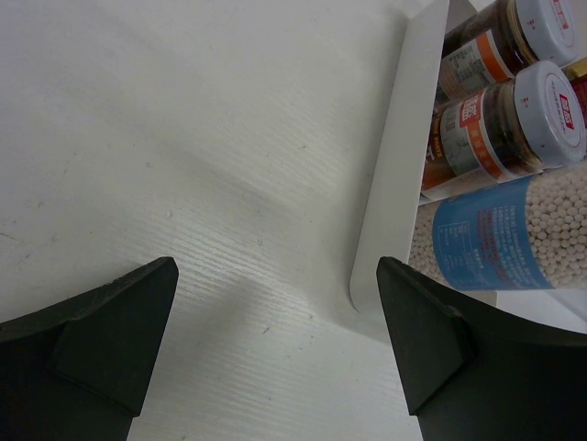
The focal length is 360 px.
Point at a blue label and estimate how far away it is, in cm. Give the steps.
Position in the image: (480, 233)
Opposite edges: (477, 191), (497, 289)
Apparent size = sqrt((497 - 477)**2 + (289 - 191)**2) = 100 px
Physical size ~ 5.3 cm
Distance from the camera = focal length * physical size / apparent size = 360 * 5.3 / 100 = 19.1 cm
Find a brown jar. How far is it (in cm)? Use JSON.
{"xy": [515, 34], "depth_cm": 22.8}
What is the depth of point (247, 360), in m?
0.174
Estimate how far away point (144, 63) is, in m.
0.175
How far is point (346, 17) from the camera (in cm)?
26.7
